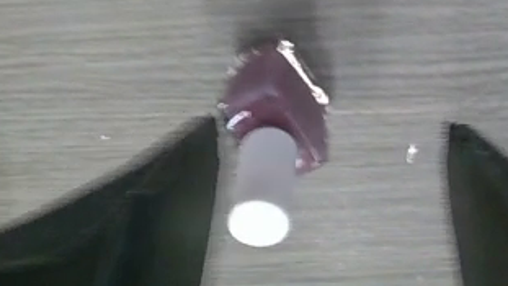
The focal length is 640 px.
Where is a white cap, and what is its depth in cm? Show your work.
Location: (267, 162)
Edges: (255, 245), (272, 128)
Span in pixels = sqrt((272 - 255)^2 + (245 - 128)^2) = 118 px
True span ≈ 3.3 cm
Depth = focal length * true span / span in pixels = 640 * 3.3 / 118 = 17.9 cm
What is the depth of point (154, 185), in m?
0.098
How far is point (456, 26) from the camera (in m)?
0.205
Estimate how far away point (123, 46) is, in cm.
21.1
